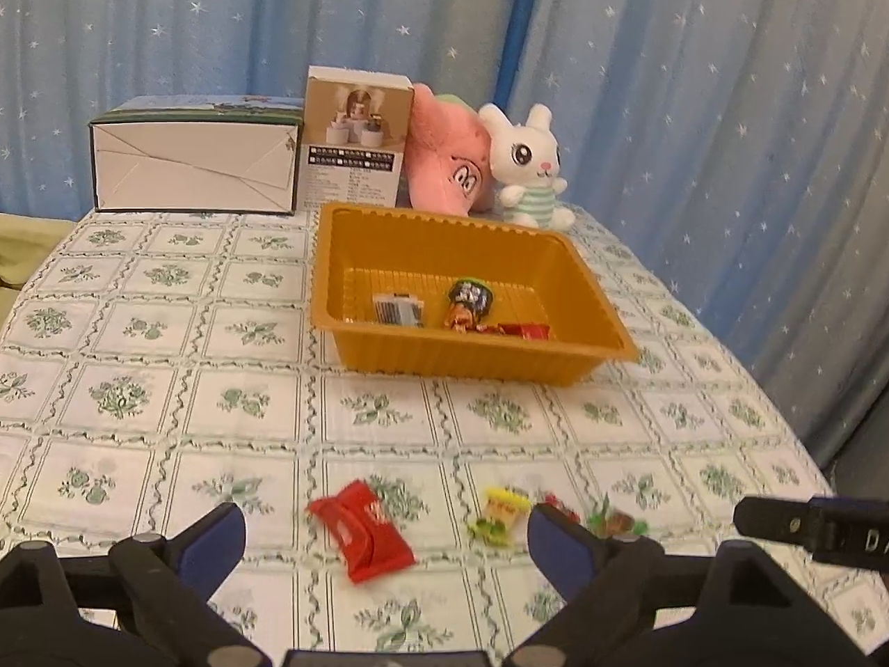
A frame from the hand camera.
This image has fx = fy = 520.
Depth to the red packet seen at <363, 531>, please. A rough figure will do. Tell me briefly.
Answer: Roughly 11 inches from the viewpoint.
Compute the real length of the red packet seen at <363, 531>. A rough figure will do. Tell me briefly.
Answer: I'd guess 2 inches.
